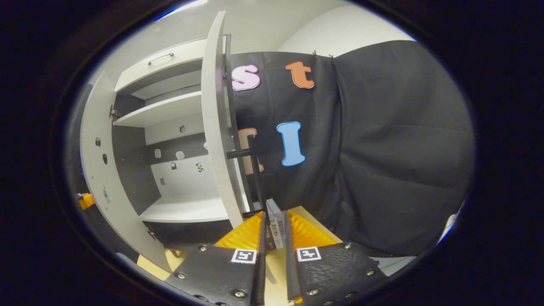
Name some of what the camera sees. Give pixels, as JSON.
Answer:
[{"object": "handle", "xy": [161, 57]}]

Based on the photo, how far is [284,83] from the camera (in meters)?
0.768

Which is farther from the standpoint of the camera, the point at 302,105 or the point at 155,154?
the point at 302,105

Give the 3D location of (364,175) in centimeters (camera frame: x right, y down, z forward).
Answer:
(59.6, 14.0, 73.4)

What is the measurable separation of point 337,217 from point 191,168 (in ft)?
4.203

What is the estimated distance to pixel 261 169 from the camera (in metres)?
0.824

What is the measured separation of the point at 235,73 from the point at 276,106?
0.375 metres

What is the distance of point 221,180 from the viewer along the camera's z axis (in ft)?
0.432

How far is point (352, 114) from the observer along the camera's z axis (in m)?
0.753

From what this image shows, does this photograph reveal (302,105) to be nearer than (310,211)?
Yes

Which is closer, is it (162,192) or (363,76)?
(162,192)

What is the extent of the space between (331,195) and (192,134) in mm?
1094

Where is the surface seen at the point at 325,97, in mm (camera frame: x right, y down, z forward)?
(364, -456, 804)

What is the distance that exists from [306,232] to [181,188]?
65.8 centimetres

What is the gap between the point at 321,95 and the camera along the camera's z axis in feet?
2.649

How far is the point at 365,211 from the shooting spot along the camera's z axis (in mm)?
745

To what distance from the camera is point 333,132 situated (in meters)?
0.865

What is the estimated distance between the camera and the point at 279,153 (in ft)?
2.715
